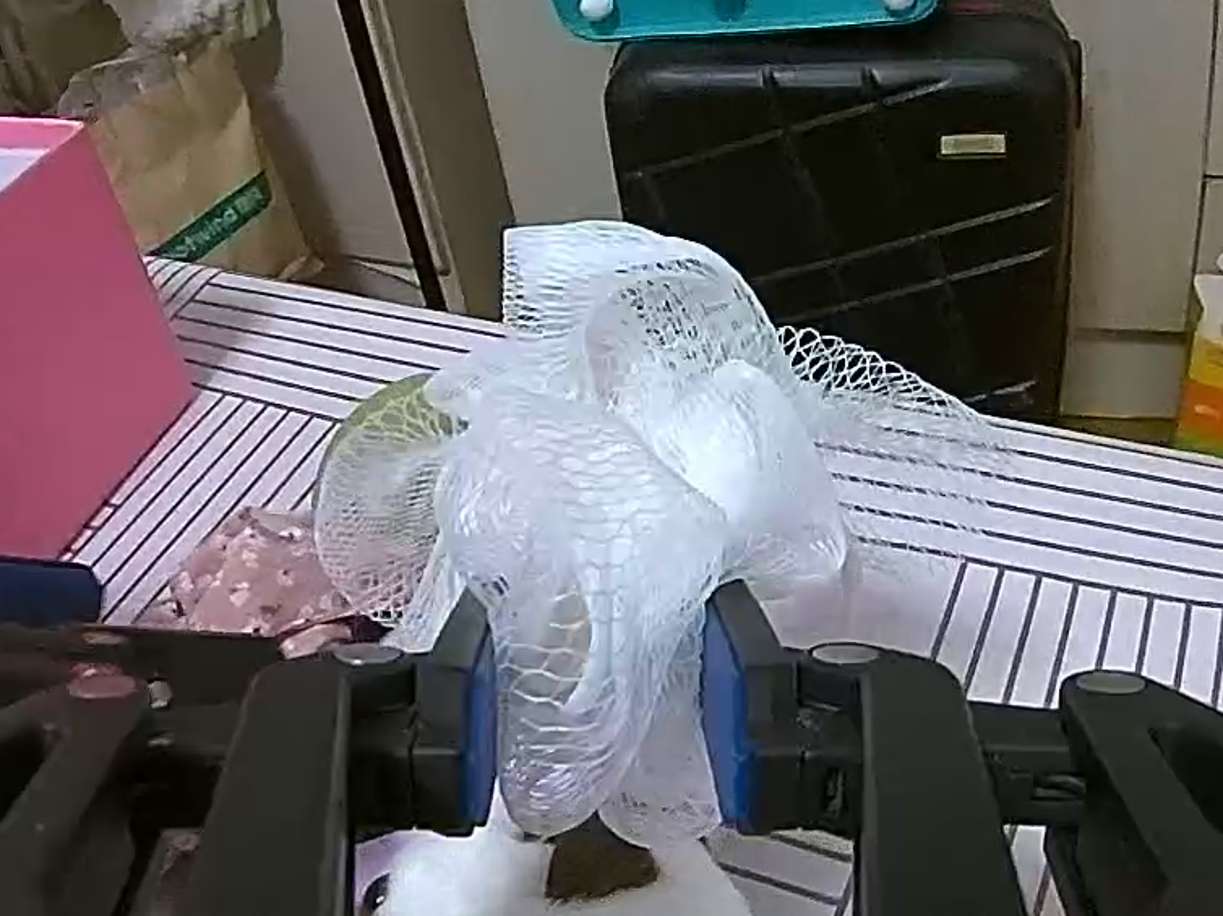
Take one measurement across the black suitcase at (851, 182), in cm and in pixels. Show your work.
Actual span ≈ 34.0 cm
Endpoints: (615, 167), (1073, 198)
Span in the image = √((1073 - 615)² + (198 - 167)²) = 459 px
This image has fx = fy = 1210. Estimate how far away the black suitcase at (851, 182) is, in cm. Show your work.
Distance from the camera = focal length · actual span / span in the image = 1210 · 34.0 / 459 = 89.6 cm
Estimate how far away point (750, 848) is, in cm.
23.9
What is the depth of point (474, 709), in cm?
11.5
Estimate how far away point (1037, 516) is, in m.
0.300
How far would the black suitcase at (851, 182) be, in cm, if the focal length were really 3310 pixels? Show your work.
Distance from the camera = focal length · actual span / span in the image = 3310 · 34.0 / 459 = 245.2 cm
